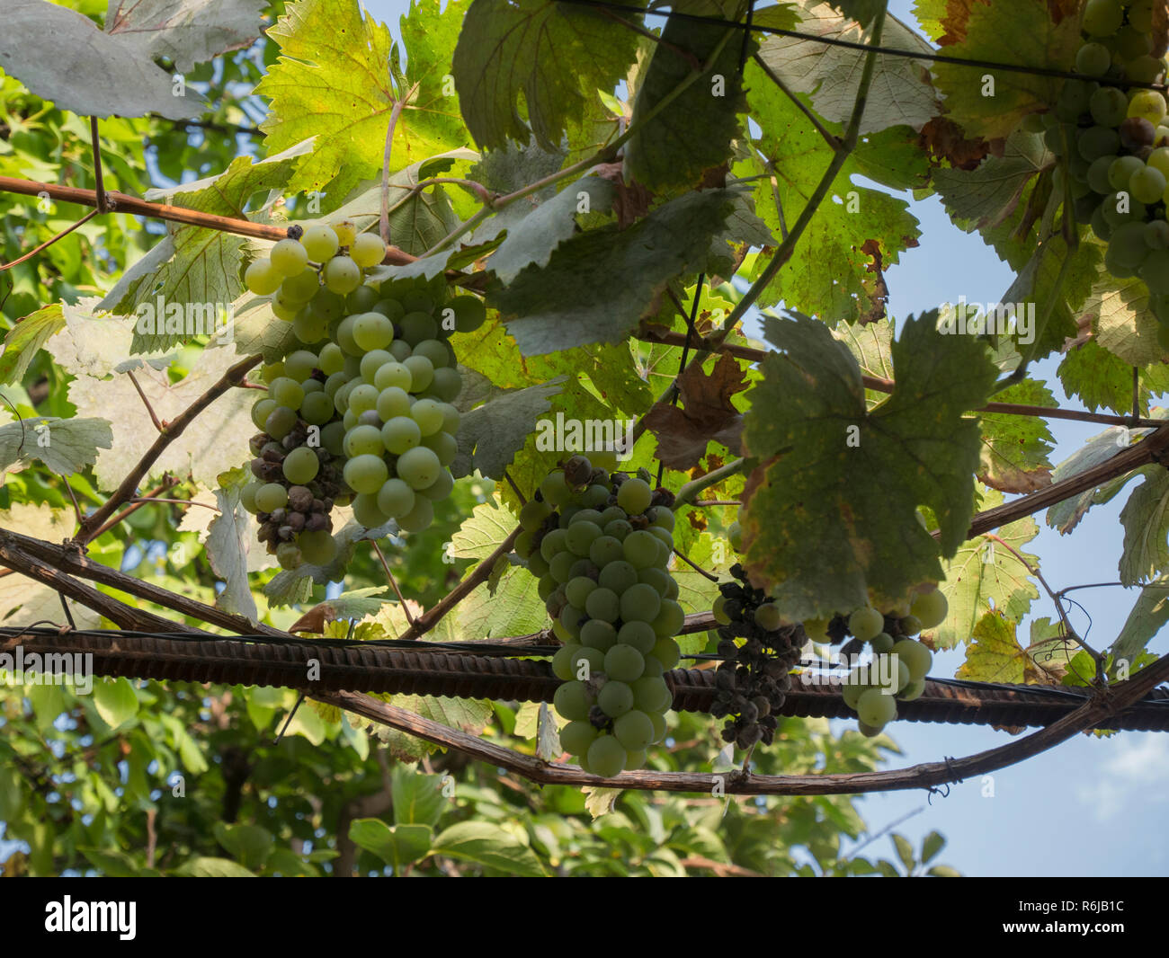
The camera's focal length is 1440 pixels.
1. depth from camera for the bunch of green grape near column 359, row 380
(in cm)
65.8 cm from the camera.
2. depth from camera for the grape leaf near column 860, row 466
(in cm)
65.8 cm from the camera.
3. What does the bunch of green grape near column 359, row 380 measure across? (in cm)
Just about 9.3 cm.
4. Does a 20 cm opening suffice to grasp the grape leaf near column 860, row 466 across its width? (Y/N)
Y
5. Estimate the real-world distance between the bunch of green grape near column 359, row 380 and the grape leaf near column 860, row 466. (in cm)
I'd say 23.2 cm.
